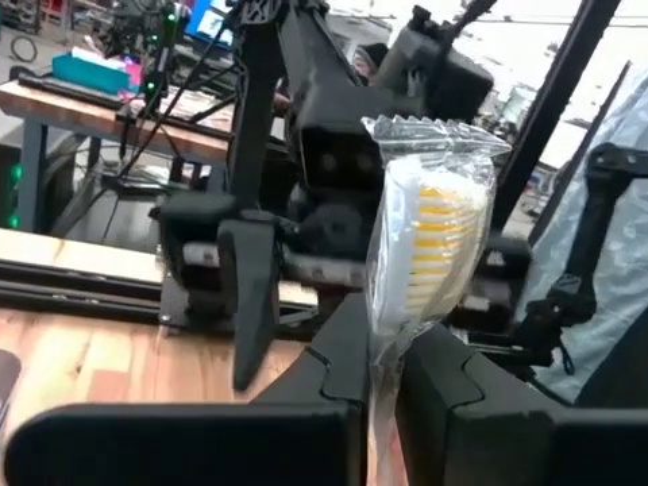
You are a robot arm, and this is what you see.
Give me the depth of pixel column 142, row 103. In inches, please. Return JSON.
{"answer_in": 60.7}
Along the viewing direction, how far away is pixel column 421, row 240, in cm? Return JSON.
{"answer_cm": 7.6}
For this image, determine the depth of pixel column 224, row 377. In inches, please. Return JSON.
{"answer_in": 20.8}
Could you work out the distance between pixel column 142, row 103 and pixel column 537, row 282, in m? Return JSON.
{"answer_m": 2.162}
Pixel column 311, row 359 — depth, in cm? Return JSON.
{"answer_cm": 7.2}
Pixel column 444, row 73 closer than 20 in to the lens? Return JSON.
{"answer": true}
